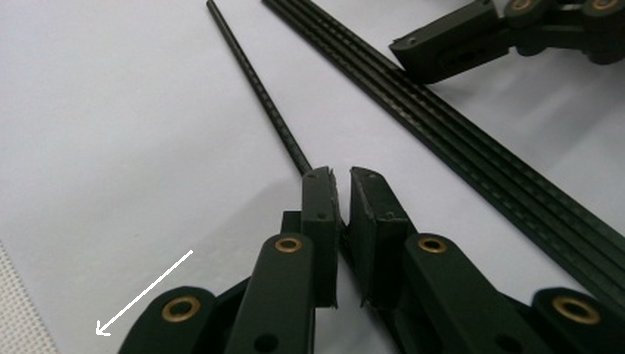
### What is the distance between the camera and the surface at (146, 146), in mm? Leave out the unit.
127

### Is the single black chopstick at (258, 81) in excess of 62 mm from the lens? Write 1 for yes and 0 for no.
1

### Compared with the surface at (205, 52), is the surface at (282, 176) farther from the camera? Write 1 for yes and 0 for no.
0

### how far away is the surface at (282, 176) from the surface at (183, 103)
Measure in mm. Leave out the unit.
55

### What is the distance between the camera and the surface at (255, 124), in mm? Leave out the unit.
134

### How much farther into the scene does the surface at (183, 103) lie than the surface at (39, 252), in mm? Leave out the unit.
30

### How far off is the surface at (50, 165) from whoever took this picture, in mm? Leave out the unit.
122

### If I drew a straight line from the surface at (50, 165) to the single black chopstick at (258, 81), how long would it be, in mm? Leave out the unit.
88

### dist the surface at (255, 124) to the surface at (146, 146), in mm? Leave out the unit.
44

